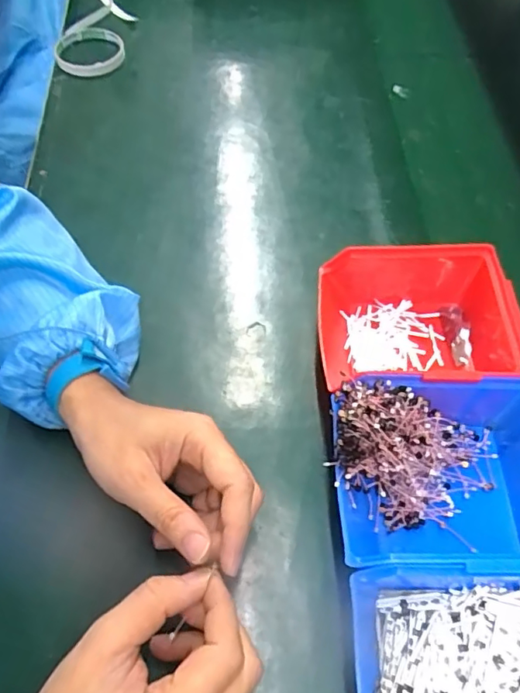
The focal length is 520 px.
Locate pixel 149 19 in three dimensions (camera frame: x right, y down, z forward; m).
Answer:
(-0.146, -0.427, 0.721)

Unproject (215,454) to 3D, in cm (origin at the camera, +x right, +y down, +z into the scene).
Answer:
(-2.5, 6.2, 28.9)

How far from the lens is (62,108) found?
617mm

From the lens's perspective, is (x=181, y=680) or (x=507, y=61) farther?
(x=507, y=61)

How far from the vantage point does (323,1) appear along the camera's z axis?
75.7cm

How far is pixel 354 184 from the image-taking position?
535 millimetres

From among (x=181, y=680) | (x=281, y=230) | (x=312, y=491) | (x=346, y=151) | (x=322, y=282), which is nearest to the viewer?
(x=181, y=680)

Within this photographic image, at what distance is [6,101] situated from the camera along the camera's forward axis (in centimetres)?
90.5

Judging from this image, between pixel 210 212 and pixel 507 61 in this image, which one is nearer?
pixel 210 212

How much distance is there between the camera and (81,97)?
0.621 meters

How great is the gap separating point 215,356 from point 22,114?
2.346 feet

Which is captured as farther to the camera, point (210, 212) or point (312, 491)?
point (210, 212)

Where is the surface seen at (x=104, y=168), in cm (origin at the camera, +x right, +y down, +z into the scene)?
(-16.5, -18.5, 56.0)

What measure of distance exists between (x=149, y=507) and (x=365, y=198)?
0.376m

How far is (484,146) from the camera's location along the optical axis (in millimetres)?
585

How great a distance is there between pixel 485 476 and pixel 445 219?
0.263 meters

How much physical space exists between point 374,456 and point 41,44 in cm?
91.3

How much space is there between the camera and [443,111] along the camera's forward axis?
627 millimetres

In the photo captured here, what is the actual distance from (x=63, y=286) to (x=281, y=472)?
0.216m

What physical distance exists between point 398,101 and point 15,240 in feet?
1.513

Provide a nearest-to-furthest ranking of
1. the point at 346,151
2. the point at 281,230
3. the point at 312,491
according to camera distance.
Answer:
the point at 312,491 → the point at 281,230 → the point at 346,151

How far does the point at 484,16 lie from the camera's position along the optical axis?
3.330 ft

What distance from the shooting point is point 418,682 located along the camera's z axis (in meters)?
0.287
